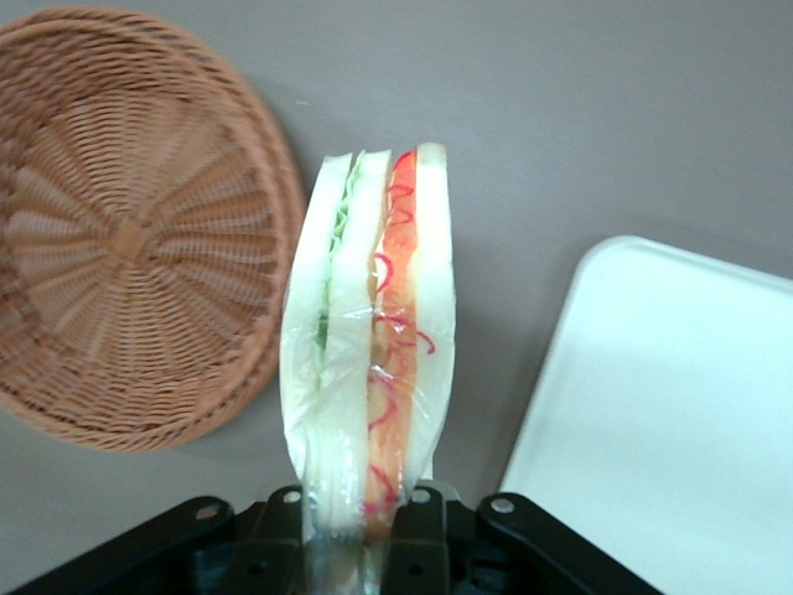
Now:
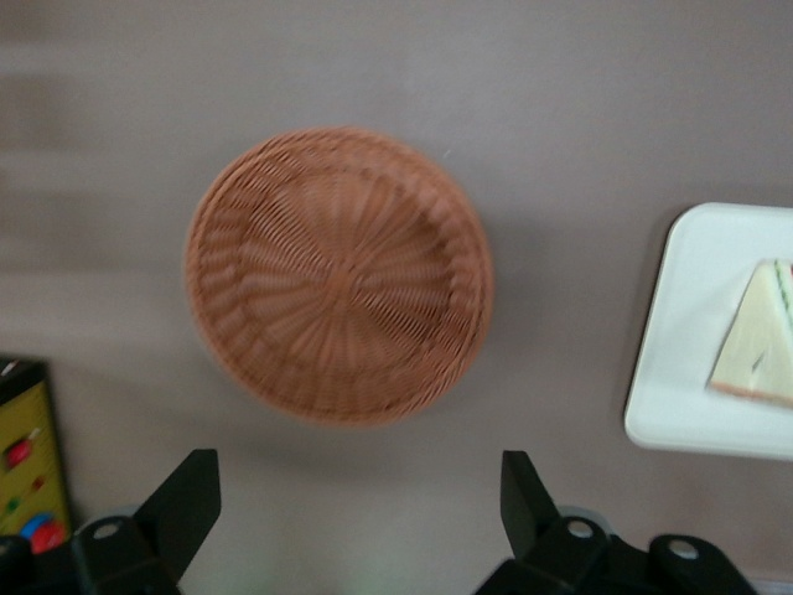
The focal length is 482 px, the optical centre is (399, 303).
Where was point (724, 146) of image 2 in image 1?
[660, 165]
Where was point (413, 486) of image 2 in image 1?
hidden
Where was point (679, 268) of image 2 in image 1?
[584, 322]
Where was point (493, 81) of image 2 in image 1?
[371, 20]
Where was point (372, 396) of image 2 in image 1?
[135, 409]
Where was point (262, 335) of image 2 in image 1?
[18, 294]
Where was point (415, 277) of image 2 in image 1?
[226, 256]
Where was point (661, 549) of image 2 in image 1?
on the gripper
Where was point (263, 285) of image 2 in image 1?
[35, 228]
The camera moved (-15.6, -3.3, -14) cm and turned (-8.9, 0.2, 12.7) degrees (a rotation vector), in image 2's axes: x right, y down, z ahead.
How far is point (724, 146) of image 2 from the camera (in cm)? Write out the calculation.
In image 1: (660, 165)
Lens distortion: small
Corrected for the turn = (660, 165) rotated by (8.9, -0.2, -12.7) degrees = (628, 21)
Disparity in y = 21 − 146 = -125 px
Pixels from centre = 21 − 303 = -282 px
Depth = (focal length × move down − pixels from centre × move ahead) / disparity = (482 × (-3.3) − (-282) × (-14)) / (-125) = (-1590.6 − 3948) / (-125) = -5538.6 / (-125) = 44.3 cm
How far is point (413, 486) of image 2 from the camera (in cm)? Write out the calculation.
In image 1: hidden, so can't triangulate
Estimated depth ≈ 58.5 cm
